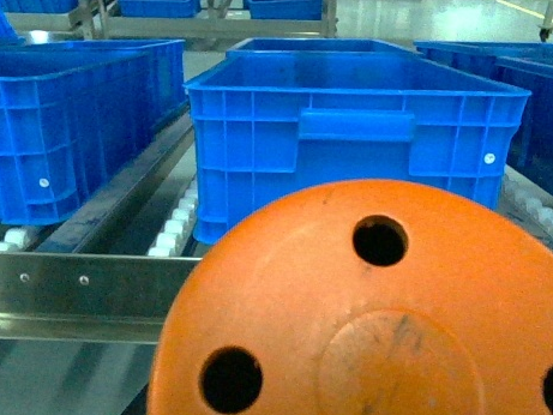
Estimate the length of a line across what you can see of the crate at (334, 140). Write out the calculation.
Actual size ≈ 30.1 cm
Endpoints: (197, 149), (516, 129)
Size in the image = sqrt((516 - 197)^2 + (149 - 129)^2) = 320 px
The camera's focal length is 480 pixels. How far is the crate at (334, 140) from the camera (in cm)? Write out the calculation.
Depth = focal length * actual size / size in the image = 480 * 30.1 / 320 = 45.1 cm
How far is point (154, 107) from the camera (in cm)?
100.5
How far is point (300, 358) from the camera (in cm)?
7.1
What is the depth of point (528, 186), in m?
0.727
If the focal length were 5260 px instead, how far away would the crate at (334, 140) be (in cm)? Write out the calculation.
Depth = focal length * actual size / size in the image = 5260 * 30.1 / 320 = 494.8 cm
